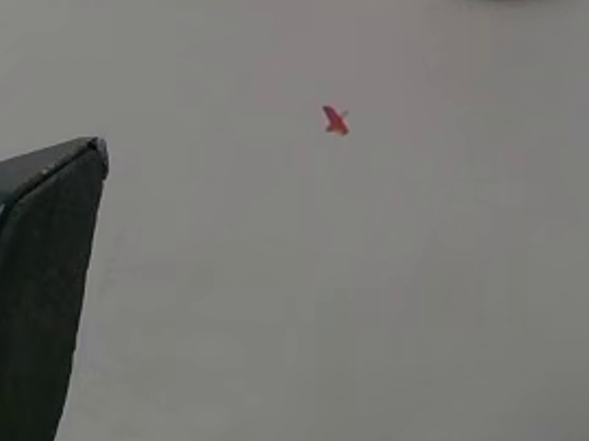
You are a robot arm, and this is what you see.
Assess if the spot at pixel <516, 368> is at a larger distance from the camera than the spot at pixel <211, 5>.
no

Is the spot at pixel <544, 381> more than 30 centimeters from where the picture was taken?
no

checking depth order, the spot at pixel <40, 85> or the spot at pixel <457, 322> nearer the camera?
Checking the spot at pixel <40, 85> against the spot at pixel <457, 322>, the one with less depth is the spot at pixel <457, 322>.

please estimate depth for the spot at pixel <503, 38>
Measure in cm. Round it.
The spot at pixel <503, 38> lies at roughly 32 centimeters from the camera.

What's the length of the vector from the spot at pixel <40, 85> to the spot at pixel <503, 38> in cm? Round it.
From the spot at pixel <40, 85> to the spot at pixel <503, 38> it is 17 centimeters.

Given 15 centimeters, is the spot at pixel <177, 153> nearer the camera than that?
no

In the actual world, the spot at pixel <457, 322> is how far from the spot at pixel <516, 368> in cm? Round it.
A straight line from the spot at pixel <457, 322> to the spot at pixel <516, 368> would be 2 centimeters long.

